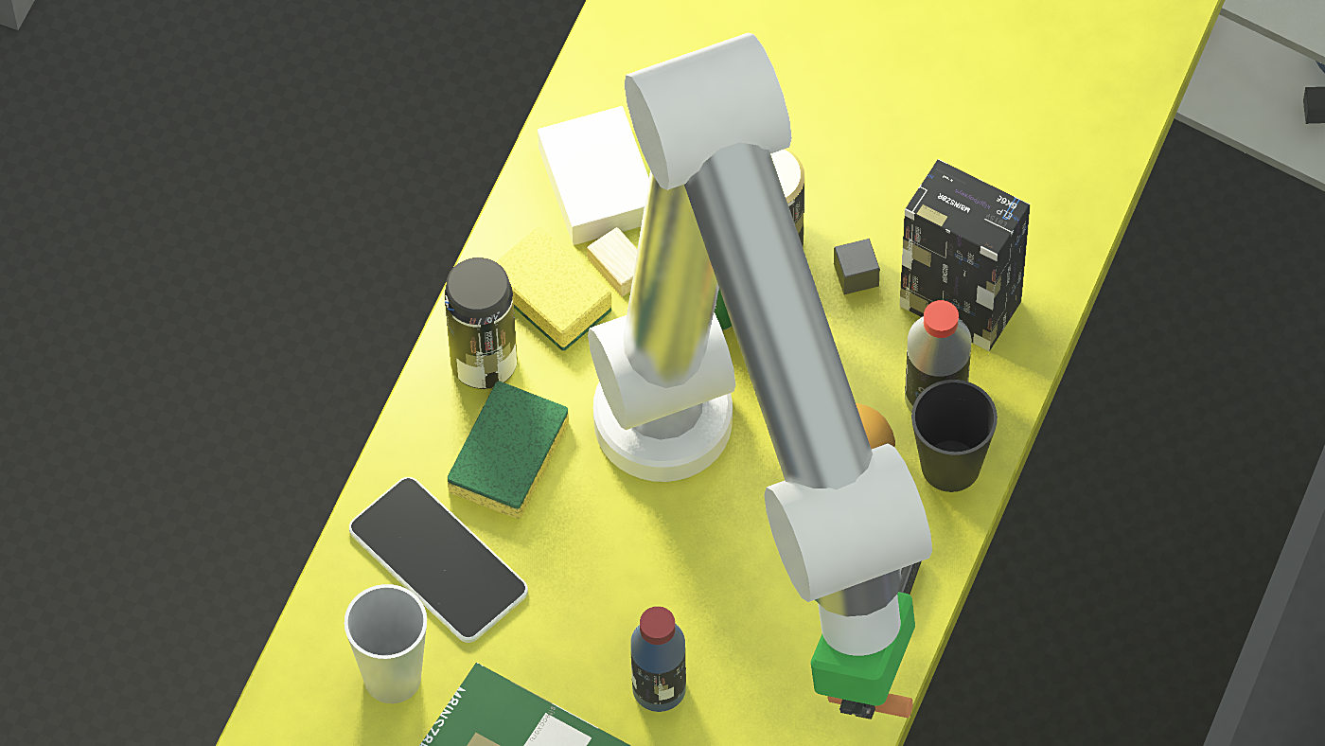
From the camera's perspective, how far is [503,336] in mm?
4856

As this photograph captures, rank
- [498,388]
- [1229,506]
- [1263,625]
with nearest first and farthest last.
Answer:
[1263,625] < [498,388] < [1229,506]

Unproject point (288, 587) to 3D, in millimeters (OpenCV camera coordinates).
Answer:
(-393, 225, 5829)

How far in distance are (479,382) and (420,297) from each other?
1.091m

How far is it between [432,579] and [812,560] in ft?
2.268

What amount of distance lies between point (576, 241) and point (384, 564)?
0.365m

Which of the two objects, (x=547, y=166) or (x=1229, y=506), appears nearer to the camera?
(x=547, y=166)

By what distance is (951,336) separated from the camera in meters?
4.803

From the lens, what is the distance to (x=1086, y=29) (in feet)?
16.741

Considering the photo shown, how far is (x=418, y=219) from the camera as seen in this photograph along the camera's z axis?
604.3 centimetres

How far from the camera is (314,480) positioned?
5.890 meters

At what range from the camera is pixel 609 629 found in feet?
15.791

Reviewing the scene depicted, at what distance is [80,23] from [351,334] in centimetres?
50.6

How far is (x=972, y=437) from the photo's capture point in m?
4.876

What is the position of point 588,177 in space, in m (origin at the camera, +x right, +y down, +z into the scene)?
(-0.067, -0.176, 4.992)

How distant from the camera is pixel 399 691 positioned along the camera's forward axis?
475.7 cm
